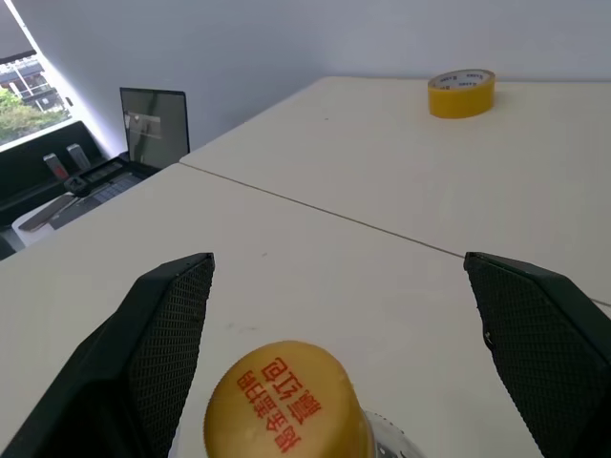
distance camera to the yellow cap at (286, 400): 75 millimeters
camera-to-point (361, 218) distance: 370 millimeters
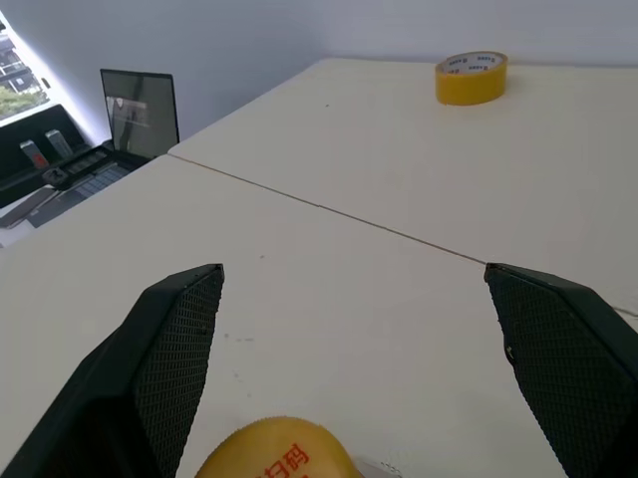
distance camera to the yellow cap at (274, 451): 89 millimeters
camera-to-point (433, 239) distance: 315 millimeters
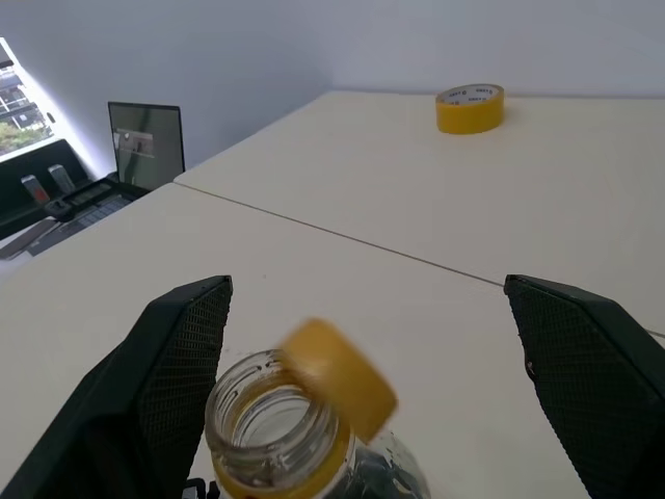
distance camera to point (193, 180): 603 millimeters
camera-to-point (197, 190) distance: 572 millimeters
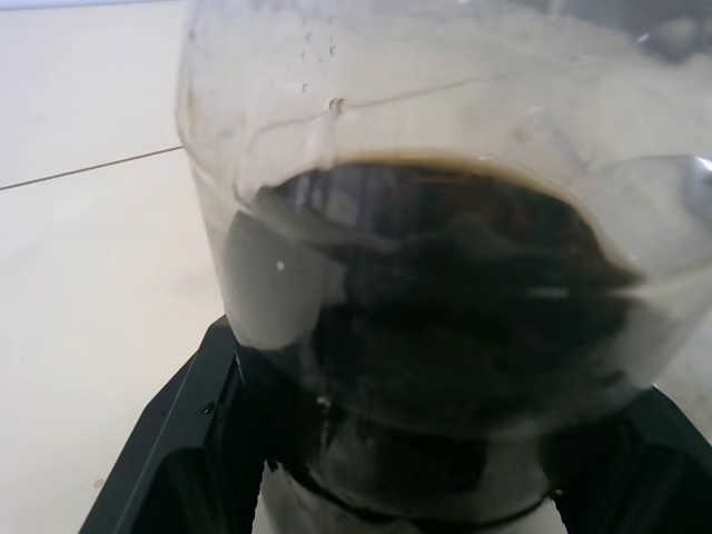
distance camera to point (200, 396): 65 millimeters
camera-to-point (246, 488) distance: 70 millimeters
